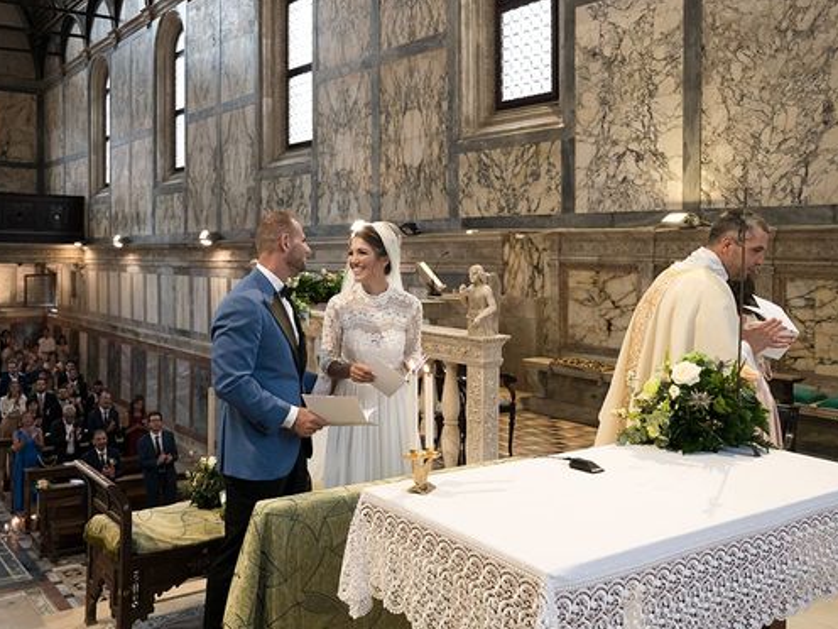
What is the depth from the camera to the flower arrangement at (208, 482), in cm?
574.6
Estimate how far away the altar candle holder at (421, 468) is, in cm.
282.4
